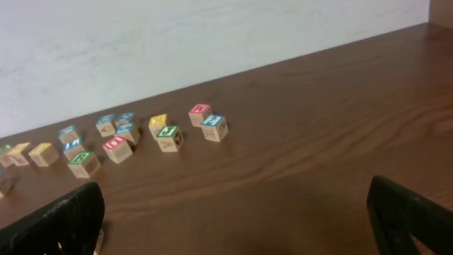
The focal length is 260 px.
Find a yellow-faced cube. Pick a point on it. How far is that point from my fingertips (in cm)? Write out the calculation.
Where the fingertips would meet: pixel (229, 204), depth ≈ 9.5 cm
Yellow-faced cube: pixel (43, 154), depth ≈ 45.5 cm
Ahead = object depth - fingertip depth = 45.5 - 9.5 = 36.0 cm
Right of the fingertips ≈ -32.7 cm
Down from the fingertips ≈ 4.6 cm
Straight-line distance = √(ahead² + right² + down²) = √(36.0² + (-32.7)² + 4.6²) = 48.9 cm
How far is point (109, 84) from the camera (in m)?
0.60
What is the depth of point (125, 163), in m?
0.42
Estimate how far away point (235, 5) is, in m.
0.56
